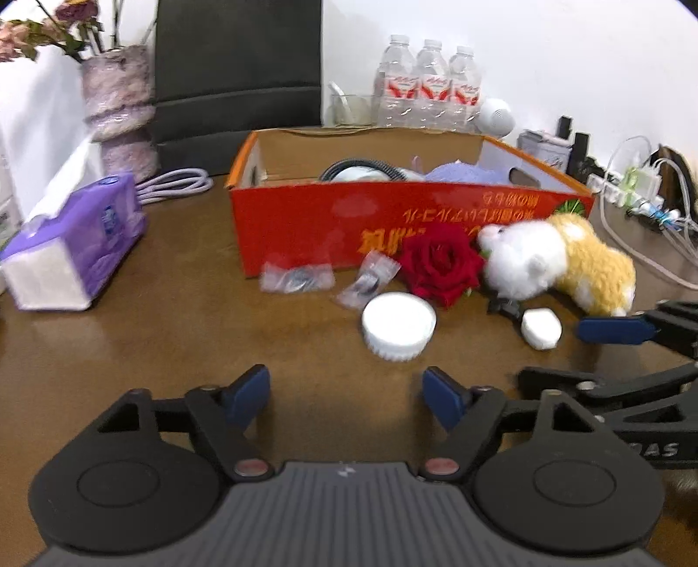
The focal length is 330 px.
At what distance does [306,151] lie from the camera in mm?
391

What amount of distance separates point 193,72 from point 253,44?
9.3cm

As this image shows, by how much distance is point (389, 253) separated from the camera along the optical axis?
0.242 m

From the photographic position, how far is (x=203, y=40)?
32.5 cm

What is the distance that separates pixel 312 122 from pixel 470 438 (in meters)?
0.469

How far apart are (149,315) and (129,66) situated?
16.62 inches

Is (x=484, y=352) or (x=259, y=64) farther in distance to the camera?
(x=259, y=64)

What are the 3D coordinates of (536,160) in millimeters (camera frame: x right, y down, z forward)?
(227, -158, 321)

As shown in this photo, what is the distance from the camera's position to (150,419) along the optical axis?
0.239ft

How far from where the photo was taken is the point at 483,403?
3.50 inches

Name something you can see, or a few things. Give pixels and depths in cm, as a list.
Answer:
- white cap (398,325): 17.9 cm

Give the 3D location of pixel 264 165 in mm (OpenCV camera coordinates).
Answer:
(-108, -165, 391)

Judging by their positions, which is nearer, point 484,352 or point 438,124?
point 484,352

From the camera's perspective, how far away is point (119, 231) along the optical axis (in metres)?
0.241

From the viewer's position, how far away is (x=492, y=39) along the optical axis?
45.4 centimetres

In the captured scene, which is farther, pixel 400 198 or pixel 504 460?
pixel 400 198

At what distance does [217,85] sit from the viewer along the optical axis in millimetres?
370

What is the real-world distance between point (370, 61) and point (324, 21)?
0.371ft
